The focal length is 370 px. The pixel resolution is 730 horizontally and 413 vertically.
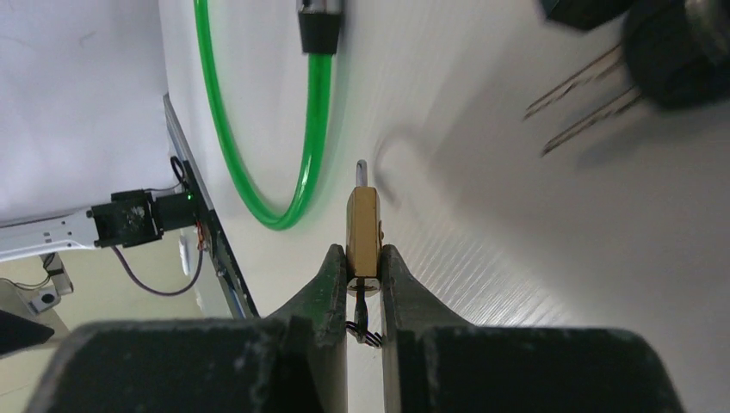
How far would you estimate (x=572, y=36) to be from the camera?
9.6cm

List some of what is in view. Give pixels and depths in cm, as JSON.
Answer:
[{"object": "key", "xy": [361, 312], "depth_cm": 12.2}, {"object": "brass padlock", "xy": [362, 226], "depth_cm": 11.9}]

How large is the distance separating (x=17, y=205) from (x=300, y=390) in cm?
105.6

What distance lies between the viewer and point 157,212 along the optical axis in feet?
1.97

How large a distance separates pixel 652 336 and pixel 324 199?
18.1 centimetres

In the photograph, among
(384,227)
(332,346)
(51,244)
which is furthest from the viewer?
(51,244)

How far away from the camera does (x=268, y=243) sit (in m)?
0.37

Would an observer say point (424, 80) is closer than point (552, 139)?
No

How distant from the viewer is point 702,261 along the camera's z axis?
0.08 m

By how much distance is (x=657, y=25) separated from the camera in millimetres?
63

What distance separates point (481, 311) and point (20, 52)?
85.7 centimetres

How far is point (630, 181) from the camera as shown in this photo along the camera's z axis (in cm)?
9.2

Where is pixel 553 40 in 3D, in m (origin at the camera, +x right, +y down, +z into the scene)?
(0.051, -0.045, 0.100)

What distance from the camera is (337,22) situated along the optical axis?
0.17 metres

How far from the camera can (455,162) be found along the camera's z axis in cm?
13.9

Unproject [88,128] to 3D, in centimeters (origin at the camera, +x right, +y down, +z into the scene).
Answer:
(-58.6, -16.4, 76.6)

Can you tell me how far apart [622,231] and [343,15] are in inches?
5.95

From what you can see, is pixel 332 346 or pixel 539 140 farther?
pixel 539 140
